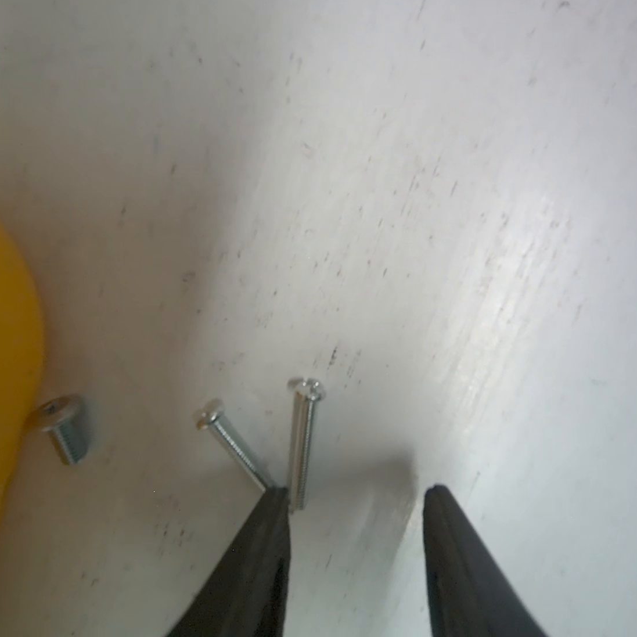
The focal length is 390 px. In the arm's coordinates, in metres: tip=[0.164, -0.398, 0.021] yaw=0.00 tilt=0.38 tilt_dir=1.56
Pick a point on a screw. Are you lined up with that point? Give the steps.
Screw: pixel (209, 420)
Where the gripper would land: (360, 478)
Gap right in the picture ≈ -0.038 m
Gap up in the picture ≈ 0.017 m
Picture right, in the arm's axes = (cos(yaw), sin(yaw)) = (cos(0.00), sin(0.00)) = (1.000, 0.000)
Picture up, in the arm's axes = (-sin(yaw), cos(yaw)) = (0.000, 1.000)
Move = gap right * picture right + gap up * picture up = -0.038 * (1.000, 0.000) + 0.017 * (0.000, 1.000) = (-0.038, 0.017) m
Goal = tip + move = (0.164, -0.398) + (-0.038, 0.017) = (0.126, -0.381) m
Length of the move = sqrt((-0.038)^2 + 0.017^2) = 0.042 m
Lined up (within 0.02 m)? 0.042 >= 0.02, so no
